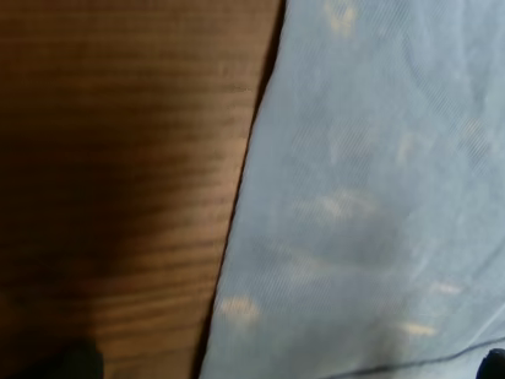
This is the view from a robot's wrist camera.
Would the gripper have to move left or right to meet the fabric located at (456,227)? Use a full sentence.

To reach the fabric located at (456,227), the hand has to go right.

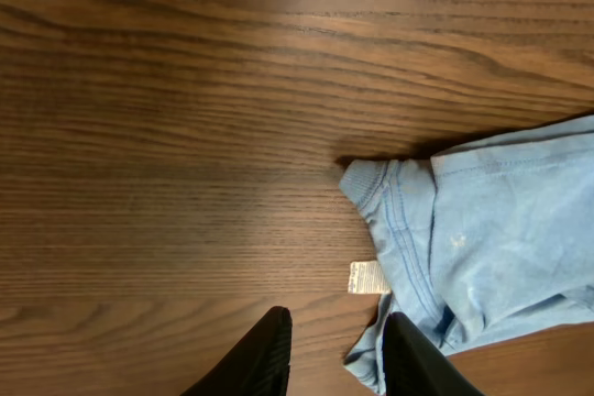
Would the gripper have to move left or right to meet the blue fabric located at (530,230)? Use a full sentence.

To reach the blue fabric located at (530,230), the hand has to go right.

